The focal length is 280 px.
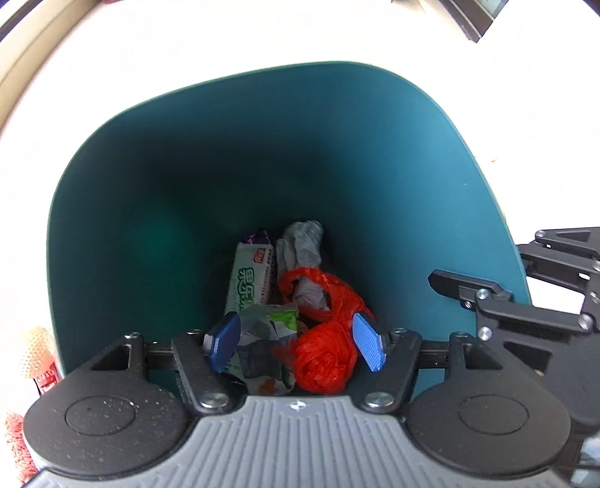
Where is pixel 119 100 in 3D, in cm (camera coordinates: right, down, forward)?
(-39.7, -34.2, 46.0)

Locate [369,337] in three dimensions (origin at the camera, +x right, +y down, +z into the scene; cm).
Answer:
(3.1, 3.6, 12.1)

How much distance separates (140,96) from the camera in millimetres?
467

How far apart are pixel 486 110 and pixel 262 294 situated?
2.240 ft

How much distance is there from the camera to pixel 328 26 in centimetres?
58.9

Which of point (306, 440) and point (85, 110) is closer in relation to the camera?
point (306, 440)

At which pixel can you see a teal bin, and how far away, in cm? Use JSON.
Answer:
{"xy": [224, 158], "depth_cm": 21.7}

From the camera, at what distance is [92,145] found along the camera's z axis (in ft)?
0.413

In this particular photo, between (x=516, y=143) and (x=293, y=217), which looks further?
(x=516, y=143)

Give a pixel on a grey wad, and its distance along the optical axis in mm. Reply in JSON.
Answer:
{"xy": [303, 244], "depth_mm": 359}

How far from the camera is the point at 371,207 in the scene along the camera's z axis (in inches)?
10.26

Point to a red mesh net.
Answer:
(20, 447)

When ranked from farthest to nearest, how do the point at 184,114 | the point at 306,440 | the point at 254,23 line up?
1. the point at 254,23
2. the point at 184,114
3. the point at 306,440

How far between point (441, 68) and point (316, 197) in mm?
671

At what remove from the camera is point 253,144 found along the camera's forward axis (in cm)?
21.0

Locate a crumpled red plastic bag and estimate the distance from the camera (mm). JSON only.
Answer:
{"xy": [326, 349], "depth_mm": 293}

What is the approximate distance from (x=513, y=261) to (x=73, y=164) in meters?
0.259

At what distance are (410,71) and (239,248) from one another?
2.047 ft

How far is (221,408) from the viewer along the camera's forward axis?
5.9cm

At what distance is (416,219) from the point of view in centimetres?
21.0

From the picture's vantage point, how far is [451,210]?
17.2 cm
